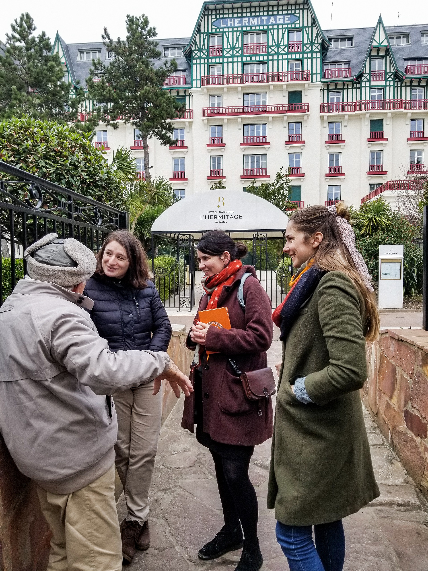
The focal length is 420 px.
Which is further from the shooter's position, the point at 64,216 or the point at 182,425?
the point at 64,216

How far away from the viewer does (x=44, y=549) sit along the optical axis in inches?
77.7

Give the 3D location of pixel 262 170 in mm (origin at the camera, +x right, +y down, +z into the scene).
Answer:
(3872, -9099, 33000)

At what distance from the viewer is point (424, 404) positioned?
2.77 meters

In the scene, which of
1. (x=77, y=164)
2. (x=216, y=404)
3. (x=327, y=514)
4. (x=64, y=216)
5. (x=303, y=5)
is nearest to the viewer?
(x=327, y=514)

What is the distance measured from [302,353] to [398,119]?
36.6 metres

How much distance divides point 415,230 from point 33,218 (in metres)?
15.1

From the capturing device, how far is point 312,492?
1.58 meters

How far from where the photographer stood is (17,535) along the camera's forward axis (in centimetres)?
172

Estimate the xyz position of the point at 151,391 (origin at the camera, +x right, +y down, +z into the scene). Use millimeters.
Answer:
(-376, 640, 2516)

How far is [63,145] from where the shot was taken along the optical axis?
163 inches

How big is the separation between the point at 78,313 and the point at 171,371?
60cm

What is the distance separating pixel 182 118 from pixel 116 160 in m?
25.2

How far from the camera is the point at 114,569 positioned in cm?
161

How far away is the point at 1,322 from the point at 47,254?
287 millimetres

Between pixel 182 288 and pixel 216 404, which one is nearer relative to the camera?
pixel 216 404

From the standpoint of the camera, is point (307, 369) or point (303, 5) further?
point (303, 5)

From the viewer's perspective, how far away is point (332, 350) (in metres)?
1.50

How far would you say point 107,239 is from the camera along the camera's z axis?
99.5 inches

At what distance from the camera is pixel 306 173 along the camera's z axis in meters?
32.9

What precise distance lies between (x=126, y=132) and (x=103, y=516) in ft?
119

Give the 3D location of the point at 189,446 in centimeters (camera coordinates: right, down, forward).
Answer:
(-22, 144, 372)

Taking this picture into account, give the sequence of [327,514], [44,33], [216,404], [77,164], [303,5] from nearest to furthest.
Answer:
[327,514] → [216,404] → [77,164] → [44,33] → [303,5]
